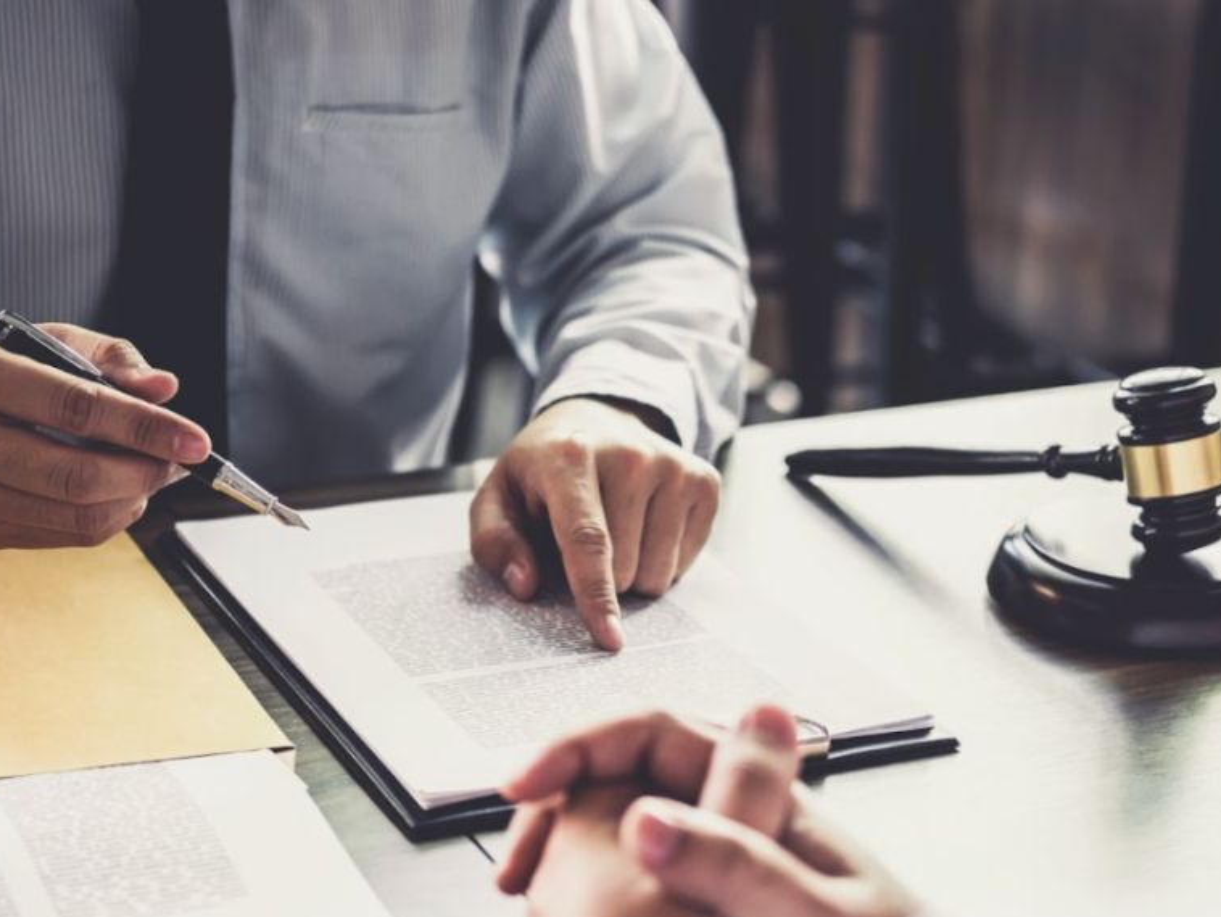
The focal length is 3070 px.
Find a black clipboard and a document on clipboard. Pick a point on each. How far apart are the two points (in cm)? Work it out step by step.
Black clipboard: pixel (490, 804), depth ~ 102.9 cm
Document on clipboard: pixel (514, 656), depth ~ 112.8 cm
Gap across the image ~ 4.6 cm
Depth gap = 112.8 - 102.9 = 9.9 cm
Total distance = sqrt(gap across the image**2 + depth gap**2) = sqrt(4.6**2 + 9.9**2) = 10.9 cm
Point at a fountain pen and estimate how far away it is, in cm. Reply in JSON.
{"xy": [82, 368], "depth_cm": 113.0}
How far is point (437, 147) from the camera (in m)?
1.488
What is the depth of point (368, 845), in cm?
100.7
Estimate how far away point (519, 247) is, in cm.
157.3
